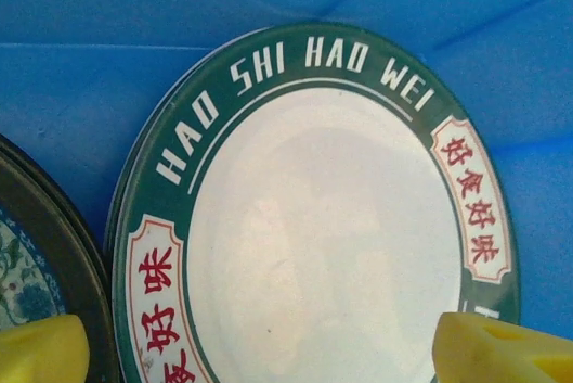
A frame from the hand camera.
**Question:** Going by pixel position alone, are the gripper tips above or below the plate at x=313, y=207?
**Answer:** below

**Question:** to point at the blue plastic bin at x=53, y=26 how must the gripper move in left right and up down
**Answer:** 65 mm to the left / 57 mm up

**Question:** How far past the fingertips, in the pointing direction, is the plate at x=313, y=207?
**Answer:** about 80 mm

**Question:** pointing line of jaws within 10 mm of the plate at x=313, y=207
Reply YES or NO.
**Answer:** NO

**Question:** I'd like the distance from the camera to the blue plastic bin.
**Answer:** about 133 mm

